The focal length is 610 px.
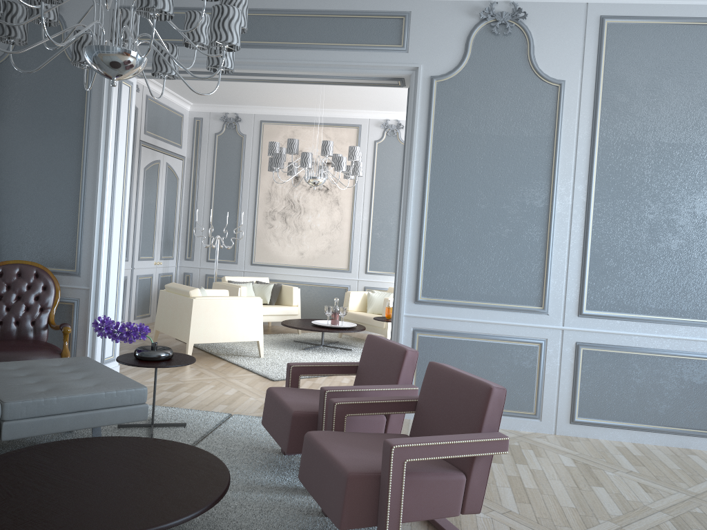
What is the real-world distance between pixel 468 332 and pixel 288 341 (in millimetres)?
3040

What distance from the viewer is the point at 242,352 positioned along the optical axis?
572 centimetres

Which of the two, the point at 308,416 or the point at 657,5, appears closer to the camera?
the point at 308,416

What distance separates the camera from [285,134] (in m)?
7.72

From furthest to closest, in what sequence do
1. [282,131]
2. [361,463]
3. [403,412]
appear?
[282,131] > [403,412] > [361,463]

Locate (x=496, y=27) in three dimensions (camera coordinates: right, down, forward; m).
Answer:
(0.89, -1.41, 3.82)

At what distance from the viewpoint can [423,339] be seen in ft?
12.7

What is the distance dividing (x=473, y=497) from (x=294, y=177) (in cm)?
600

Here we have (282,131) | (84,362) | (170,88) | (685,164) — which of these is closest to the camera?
(84,362)

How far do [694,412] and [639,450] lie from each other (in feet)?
1.45

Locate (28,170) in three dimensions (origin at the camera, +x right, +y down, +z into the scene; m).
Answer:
(-2.25, -0.58, 4.24)

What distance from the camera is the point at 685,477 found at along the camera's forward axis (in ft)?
10.4

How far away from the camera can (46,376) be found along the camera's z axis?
9.41 ft

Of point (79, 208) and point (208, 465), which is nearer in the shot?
point (208, 465)

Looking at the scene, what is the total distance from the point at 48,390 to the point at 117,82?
239 cm

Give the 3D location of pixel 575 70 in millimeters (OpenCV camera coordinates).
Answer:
(1362, -1127, 3757)

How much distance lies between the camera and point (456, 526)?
2.35 meters

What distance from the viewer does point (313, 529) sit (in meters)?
2.29

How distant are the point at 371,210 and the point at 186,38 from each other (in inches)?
206

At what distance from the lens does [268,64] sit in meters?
4.02

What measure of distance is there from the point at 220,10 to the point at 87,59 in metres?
0.54

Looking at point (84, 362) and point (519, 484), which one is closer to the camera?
point (519, 484)

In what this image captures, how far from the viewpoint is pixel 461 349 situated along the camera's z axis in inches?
152
